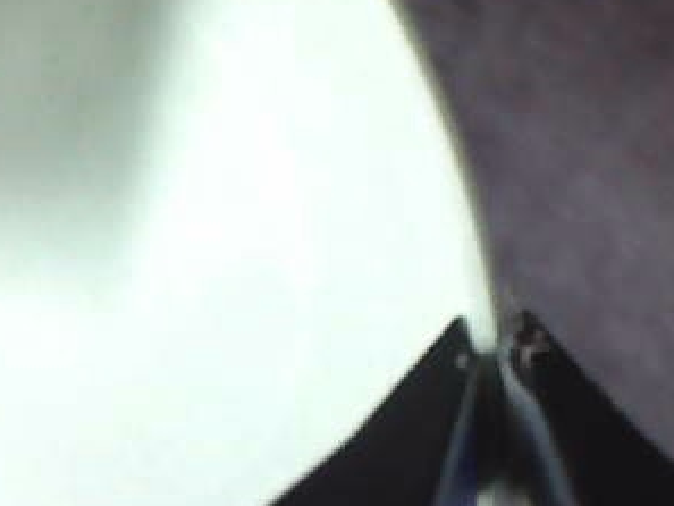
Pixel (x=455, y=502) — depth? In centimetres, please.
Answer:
about 10.1 centimeters
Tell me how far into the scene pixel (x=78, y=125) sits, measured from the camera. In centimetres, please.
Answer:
about 18.5 centimeters
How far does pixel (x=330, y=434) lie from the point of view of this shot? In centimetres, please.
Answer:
about 16.8 centimeters
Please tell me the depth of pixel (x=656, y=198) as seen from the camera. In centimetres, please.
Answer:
about 24.9 centimeters
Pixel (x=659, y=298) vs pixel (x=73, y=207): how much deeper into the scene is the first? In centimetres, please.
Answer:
about 5.8 centimeters
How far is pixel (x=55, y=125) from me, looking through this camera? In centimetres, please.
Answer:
about 18.7 centimeters
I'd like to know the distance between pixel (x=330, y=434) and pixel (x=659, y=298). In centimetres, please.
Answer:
about 11.4 centimeters
